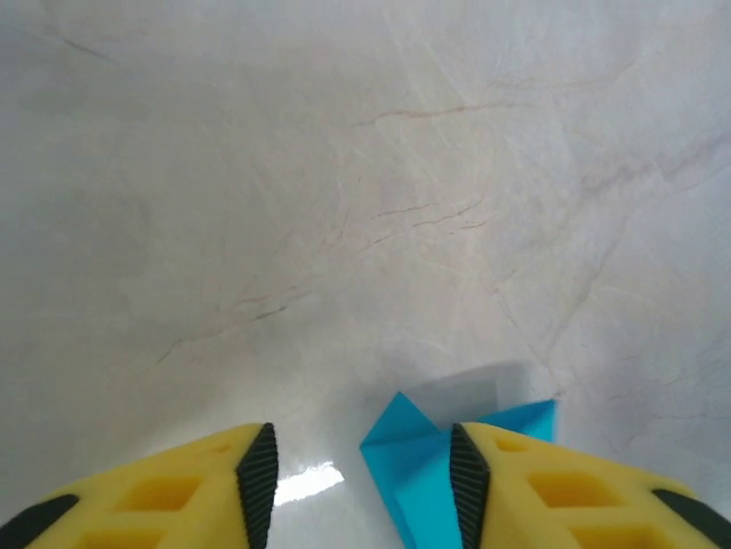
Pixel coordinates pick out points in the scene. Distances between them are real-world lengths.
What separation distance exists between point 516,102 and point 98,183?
130 mm

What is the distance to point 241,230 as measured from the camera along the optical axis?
0.106 metres

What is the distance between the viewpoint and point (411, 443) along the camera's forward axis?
13.5 cm

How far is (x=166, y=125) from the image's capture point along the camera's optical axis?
96 millimetres

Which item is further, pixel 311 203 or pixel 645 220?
pixel 645 220

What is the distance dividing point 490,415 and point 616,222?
0.334 ft

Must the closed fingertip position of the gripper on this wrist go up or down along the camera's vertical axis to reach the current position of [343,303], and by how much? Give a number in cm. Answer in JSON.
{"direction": "up", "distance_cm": 2.8}

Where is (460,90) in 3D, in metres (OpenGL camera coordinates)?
(0.032, 0.057, -0.138)

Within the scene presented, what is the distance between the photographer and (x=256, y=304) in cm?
10.9

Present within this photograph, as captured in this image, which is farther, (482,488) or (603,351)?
(603,351)

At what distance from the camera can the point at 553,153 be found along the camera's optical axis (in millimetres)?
164

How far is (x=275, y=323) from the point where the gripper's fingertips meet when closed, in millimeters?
37

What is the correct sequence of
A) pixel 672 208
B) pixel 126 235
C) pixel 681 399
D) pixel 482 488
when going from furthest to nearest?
pixel 681 399 → pixel 672 208 → pixel 126 235 → pixel 482 488

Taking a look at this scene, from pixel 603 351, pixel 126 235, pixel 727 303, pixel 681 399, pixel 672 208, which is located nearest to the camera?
pixel 126 235

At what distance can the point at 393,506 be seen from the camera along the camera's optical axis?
0.438 feet

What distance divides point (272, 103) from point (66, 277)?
5.9 centimetres

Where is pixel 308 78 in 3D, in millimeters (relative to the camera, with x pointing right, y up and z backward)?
(-13, 49, -112)

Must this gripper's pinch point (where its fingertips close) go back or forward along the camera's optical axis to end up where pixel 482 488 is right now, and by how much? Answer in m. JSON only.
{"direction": "back", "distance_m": 0.022}

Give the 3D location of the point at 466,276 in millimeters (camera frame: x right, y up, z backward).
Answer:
(35, 0, -146)

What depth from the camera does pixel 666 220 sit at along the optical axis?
213 mm

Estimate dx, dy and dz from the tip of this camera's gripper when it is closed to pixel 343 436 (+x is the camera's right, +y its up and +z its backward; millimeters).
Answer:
(-5, -10, -33)

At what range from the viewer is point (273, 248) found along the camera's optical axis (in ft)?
0.362

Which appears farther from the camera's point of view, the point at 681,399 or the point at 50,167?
the point at 681,399

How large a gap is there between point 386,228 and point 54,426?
0.296ft

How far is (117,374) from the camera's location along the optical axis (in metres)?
0.094

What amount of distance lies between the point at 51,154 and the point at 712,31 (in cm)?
28.9

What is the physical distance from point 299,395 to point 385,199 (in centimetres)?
5.8
